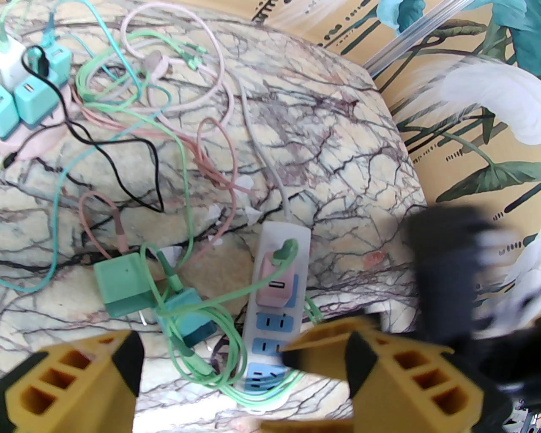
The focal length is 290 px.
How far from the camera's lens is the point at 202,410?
210 millimetres

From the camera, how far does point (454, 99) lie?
0.523 metres

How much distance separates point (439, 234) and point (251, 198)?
0.828 feet

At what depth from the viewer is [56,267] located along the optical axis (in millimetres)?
196

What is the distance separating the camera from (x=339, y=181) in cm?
41.4

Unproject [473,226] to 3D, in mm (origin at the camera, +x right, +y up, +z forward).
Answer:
(76, -6, 69)

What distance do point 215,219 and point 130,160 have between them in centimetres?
10.7

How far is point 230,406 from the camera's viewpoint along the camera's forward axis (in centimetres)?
22.4

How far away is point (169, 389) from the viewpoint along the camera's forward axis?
0.206 meters

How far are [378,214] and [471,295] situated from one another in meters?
0.405

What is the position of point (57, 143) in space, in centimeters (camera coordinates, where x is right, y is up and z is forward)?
(-18.9, 6.5, 22.9)

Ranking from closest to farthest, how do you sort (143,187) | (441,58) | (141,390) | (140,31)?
(141,390)
(143,187)
(140,31)
(441,58)

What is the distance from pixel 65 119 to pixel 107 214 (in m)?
0.104

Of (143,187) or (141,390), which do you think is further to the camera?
(143,187)

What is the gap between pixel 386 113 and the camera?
0.626 metres

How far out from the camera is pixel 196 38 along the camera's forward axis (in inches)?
14.87

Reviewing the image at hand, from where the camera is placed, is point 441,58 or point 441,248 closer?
point 441,248
